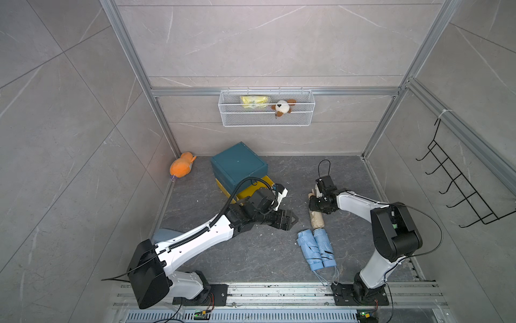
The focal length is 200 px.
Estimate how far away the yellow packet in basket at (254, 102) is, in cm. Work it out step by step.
Endpoints: (240, 102), (269, 102)
True size ≈ 12.7 cm
Size in pixels = 269 − 240 = 29 px
Distance = focal length × true size ÷ size in pixels = 200 × 12.7 ÷ 29 = 87.6 cm
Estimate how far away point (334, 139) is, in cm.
118.5
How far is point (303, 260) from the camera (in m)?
0.835
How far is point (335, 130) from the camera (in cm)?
113.5
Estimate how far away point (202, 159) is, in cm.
121.4
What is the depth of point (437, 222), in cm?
77.2
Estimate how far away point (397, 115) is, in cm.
100.8
